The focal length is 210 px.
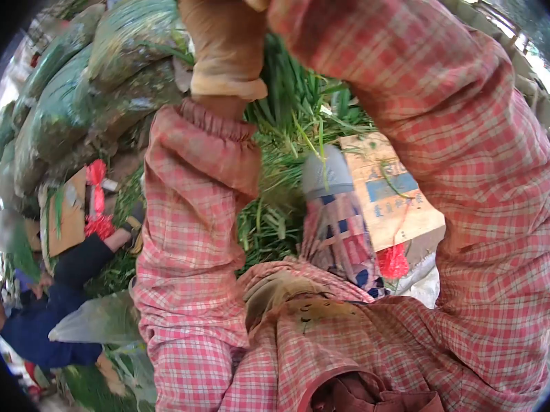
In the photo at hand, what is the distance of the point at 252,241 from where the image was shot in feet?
1.915

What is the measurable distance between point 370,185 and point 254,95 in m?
0.487

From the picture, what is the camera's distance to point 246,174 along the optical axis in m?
0.141

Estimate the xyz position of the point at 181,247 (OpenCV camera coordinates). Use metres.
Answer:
(-0.072, 0.032, 0.149)

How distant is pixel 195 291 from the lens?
15.1cm

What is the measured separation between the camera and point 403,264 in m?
0.545

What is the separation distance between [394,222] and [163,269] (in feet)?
1.764

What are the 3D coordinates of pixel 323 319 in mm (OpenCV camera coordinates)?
(55, 134, 217)

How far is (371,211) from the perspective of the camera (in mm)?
508

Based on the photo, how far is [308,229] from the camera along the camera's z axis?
1.469 ft

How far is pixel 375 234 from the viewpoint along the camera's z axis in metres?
0.492

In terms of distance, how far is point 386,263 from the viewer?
55.6cm

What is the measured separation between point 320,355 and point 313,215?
305 mm

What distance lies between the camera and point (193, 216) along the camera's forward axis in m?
0.146

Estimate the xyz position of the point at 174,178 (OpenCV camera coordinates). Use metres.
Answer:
(-0.063, -0.017, 0.121)

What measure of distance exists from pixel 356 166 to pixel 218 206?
1.549 ft

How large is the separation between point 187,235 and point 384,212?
504 millimetres
